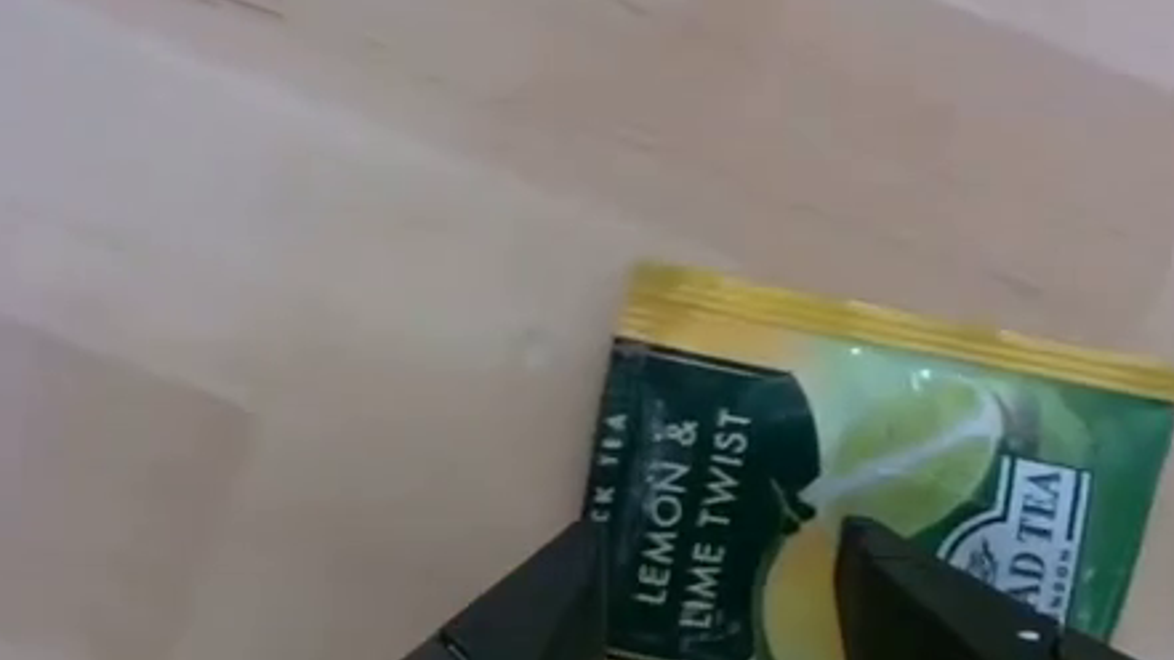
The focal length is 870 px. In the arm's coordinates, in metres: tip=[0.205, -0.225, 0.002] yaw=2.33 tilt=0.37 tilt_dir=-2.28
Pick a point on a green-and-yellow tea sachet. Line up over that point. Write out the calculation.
Green-and-yellow tea sachet: pixel (805, 411)
Going straight down, the gripper lands at: (736, 562)
Gap right in the picture ~ 0.009 m
Gap up in the picture ~ 0.021 m
Picture right, in the arm's axes = (cos(yaw), sin(yaw)) = (cos(2.33), sin(2.33)) = (-0.688, 0.725)
Picture up, in the arm's axes = (-sin(yaw), cos(yaw)) = (-0.725, -0.688)
Move = gap right * picture right + gap up * picture up = 0.009 * (-0.688, 0.725) + 0.021 * (-0.725, -0.688) = (-0.021, -0.008) m
New position = tip + move = (0.205, -0.225) + (-0.021, -0.008) = (0.184, -0.233) m
Length of the move = sqrt((-0.021)**2 + (-0.008)**2) = 0.022 m
Already lined up (within 0.02 m)? 0.022 >= 0.02, so no
